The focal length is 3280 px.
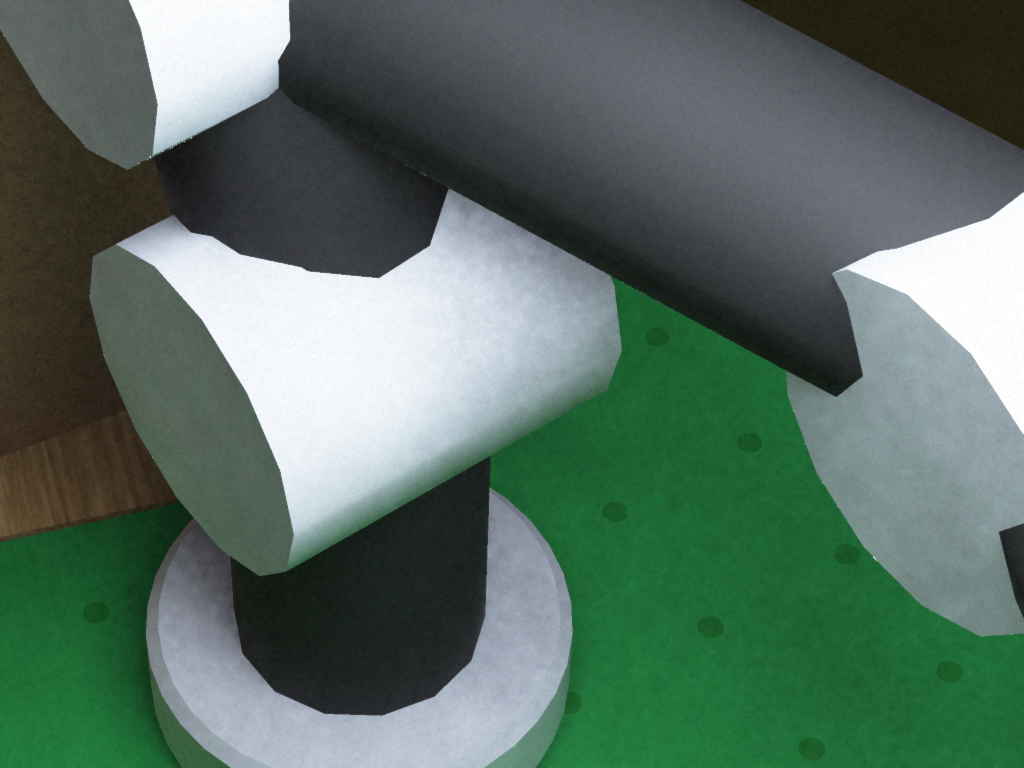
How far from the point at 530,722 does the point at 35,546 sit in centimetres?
18.6

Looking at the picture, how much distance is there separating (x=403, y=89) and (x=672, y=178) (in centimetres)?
7.1

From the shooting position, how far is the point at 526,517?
1.05 metres

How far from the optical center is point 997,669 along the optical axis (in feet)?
3.47

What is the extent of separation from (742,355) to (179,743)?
0.25 metres

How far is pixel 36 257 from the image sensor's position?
3.392 feet

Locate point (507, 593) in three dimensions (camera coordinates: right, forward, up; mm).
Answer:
(-1, 1028, -66)

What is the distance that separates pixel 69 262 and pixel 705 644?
23.8 centimetres

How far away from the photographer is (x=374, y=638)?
3.169 ft

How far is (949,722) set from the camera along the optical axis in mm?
1043

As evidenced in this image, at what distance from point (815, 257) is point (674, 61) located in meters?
0.06

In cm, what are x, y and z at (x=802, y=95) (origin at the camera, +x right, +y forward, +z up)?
(7.1, 80.2, 7.1)

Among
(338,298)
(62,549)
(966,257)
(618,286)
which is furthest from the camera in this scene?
(618,286)

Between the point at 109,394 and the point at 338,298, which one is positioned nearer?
the point at 338,298

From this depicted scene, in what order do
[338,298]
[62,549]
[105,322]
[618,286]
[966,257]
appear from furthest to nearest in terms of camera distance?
[618,286] → [62,549] → [105,322] → [338,298] → [966,257]

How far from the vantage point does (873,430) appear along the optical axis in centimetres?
81.4

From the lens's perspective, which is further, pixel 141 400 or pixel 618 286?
pixel 618 286

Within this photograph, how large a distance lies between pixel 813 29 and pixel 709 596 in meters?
1.21

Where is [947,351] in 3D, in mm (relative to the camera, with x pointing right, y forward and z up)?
(102, 767, 8)

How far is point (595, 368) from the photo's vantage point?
2.982 feet

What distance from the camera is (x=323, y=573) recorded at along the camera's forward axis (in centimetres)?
94.1

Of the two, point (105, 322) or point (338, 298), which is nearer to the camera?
point (338, 298)

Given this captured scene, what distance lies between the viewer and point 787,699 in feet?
3.44
